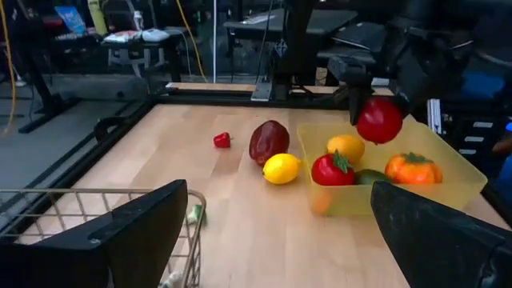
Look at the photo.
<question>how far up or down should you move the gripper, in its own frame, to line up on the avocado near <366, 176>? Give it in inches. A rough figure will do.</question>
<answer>In the gripper's frame, the vertical correction needed to align with the avocado near <366, 176> is 5 inches down.</answer>
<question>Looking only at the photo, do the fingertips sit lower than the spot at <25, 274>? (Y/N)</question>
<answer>N.</answer>
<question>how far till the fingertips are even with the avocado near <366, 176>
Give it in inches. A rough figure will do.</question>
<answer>The avocado near <366, 176> is 11 inches ahead.</answer>
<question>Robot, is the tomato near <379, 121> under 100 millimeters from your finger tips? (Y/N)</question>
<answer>N.</answer>
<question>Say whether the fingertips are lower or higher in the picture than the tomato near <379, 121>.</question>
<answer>The fingertips are lower in the picture.</answer>
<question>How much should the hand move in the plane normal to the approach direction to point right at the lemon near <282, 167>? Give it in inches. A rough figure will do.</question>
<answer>The alignment correction needed for the lemon near <282, 167> in the gripper's own frame is 1 inch right and 5 inches down.</answer>
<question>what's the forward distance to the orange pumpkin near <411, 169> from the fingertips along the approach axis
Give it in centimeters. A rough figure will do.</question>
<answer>About 27 centimeters.</answer>
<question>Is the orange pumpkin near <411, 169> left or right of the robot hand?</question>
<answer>Going by the photo, right.</answer>
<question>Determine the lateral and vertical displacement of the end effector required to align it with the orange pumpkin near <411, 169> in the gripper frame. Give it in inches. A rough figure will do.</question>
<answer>The gripper should go 9 inches right and 4 inches down.</answer>
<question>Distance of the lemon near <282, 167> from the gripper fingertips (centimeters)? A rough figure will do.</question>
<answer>Estimated at 33 centimeters.</answer>
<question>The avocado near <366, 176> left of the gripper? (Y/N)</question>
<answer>N.</answer>
